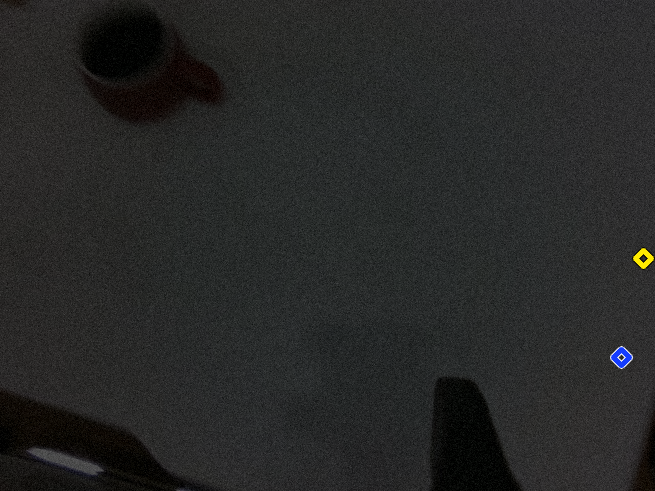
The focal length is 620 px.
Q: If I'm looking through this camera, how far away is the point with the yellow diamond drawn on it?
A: 62 cm
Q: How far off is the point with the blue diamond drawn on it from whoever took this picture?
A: 61 cm
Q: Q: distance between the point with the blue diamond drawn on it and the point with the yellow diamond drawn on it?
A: 10 cm
